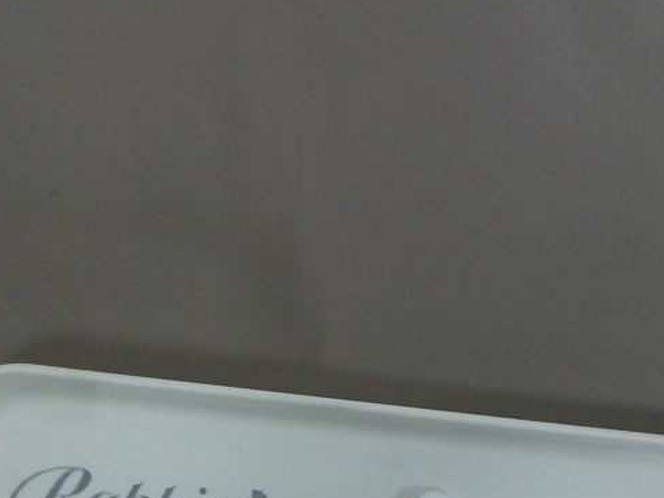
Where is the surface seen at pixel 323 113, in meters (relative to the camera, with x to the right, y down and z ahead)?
(-0.003, -0.051, 0.242)

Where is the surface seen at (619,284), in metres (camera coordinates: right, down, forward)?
(0.112, 0.014, 0.243)

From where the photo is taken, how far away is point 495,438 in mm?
232

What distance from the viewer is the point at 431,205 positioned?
0.792 feet

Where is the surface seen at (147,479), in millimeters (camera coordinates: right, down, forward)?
(-65, 81, 225)

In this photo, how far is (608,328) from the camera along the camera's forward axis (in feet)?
0.791

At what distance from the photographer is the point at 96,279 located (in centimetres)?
23.1

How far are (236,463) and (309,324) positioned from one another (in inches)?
2.20

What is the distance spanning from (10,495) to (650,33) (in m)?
0.295

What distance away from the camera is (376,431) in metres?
0.231

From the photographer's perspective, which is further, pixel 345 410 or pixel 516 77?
pixel 516 77

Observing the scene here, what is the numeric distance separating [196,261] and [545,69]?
0.499ft

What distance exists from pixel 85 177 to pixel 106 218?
16 mm

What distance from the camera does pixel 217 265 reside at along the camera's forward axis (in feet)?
0.769

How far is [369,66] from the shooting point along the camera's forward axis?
244 mm

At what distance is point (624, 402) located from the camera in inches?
9.41

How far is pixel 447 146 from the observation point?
0.799 ft

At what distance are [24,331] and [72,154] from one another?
0.065 m

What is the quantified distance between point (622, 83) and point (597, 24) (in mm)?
25
